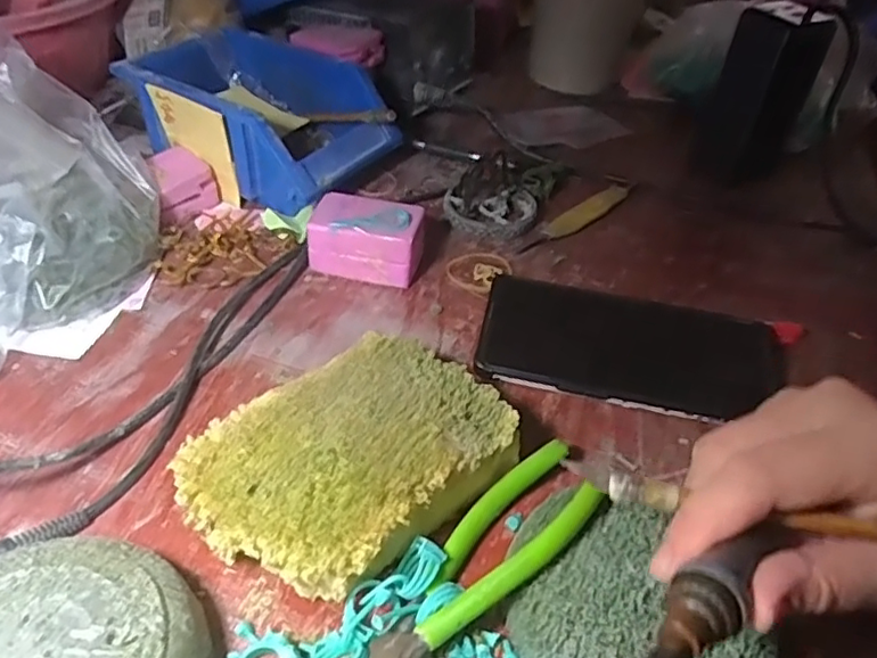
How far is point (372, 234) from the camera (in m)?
0.417
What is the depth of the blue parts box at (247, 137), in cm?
51.5
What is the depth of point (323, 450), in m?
0.280
